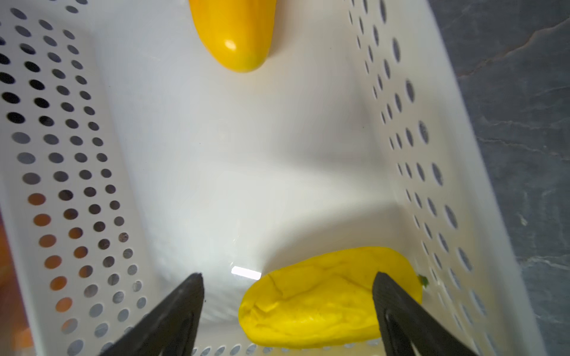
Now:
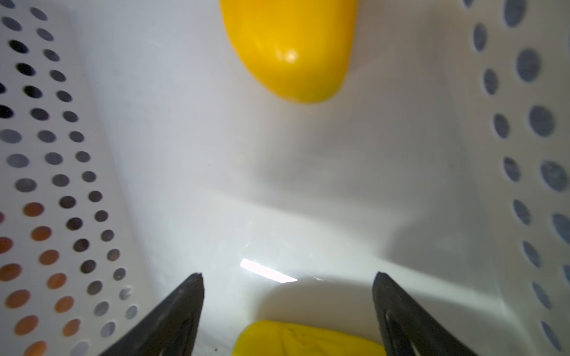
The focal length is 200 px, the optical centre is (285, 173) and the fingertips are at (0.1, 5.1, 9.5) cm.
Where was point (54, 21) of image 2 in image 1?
[80, 40]
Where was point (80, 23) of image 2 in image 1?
[101, 42]
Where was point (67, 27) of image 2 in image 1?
[90, 45]
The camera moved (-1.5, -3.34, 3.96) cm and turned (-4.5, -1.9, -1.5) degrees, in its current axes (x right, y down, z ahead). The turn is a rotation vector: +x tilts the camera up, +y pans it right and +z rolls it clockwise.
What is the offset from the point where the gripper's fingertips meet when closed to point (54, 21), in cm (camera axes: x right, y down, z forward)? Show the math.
Match in image 1: (80, 40)
Lens distortion: small
With the camera's turn undone = (80, 40) rotated by (4.5, 1.9, 1.5) degrees = (86, 16)
Shift in x = 86 - 54 = 32 px
Pixels from centre = 86 - 285 = -199 px
Depth = (focal length * move right - pixels from centre * move ahead) / shift = (200 * (-1.5) - (-199) * 3.96) / 32 = (-300 - (-788.04)) / 32 = 488.04 / 32 = 15.3 cm
Right of the camera ~ -17.8 cm
Down from the camera ~ -10.9 cm
Offset = (right, down, depth) - fingertips = (-17.8, -10.9, 15.3) - (0.1, 5.1, 9.5) = (-17.9, -16.0, 5.8) cm
Between the fingers? no
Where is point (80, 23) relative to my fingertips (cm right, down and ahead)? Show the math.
Match in image 1: (101, 42)
Lens distortion: small
With the camera's turn undone = (101, 42) rotated by (4.5, 1.9, 1.5) degrees = (107, 18)
Shift in x = 107 - 80 = 27 px
Pixels from centre = 107 - 285 = -178 px
Depth = (focal length * move right - pixels from centre * move ahead) / shift = (200 * (-1.5) - (-178) * 3.96) / 27 = (-300 - (-704.88)) / 27 = 404.88 / 27 = 15.0 cm
Right of the camera ~ -15.5 cm
Down from the camera ~ -10.5 cm
Offset = (right, down, depth) - fingertips = (-15.5, -10.5, 15.0) - (0.1, 5.1, 9.5) = (-15.6, -15.6, 5.5) cm
Between the fingers? no
